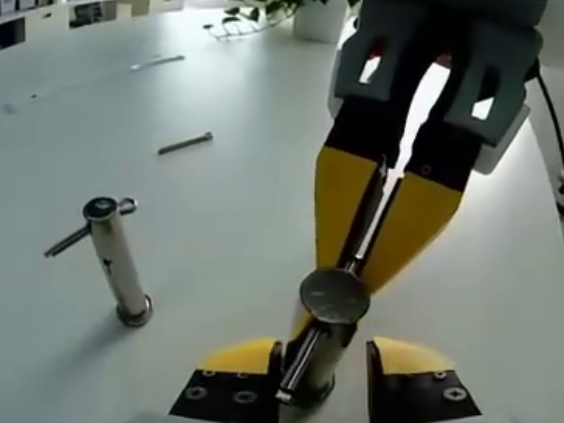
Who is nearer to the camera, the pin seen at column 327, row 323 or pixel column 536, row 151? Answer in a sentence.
Of the pin seen at column 327, row 323 and pixel column 536, row 151, the shallower in depth is the pin seen at column 327, row 323.
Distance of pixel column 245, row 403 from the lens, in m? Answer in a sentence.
Pixel column 245, row 403 has a depth from the camera of 0.074 m.
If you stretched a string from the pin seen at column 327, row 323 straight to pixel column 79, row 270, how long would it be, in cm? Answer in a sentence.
Measured point to point, the pin seen at column 327, row 323 and pixel column 79, row 270 are 14.1 cm apart.
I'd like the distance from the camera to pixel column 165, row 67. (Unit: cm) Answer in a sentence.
From the lens, pixel column 165, row 67 is about 43.1 cm away.
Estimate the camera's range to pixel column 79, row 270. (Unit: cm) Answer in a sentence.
The camera sees pixel column 79, row 270 at a depth of 15.3 cm.
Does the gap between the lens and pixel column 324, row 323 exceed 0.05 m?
yes
